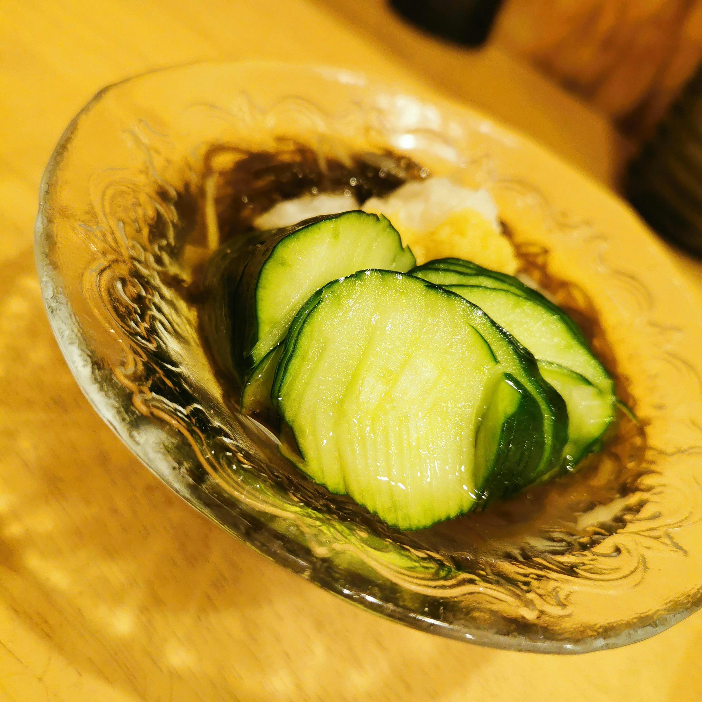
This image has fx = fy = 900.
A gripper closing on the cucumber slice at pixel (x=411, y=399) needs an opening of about 3.7 cm.
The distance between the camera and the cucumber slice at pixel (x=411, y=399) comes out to 11.4 cm.
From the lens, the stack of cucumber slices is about 11.5 cm away.
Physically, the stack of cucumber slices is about 5.5 cm in length.
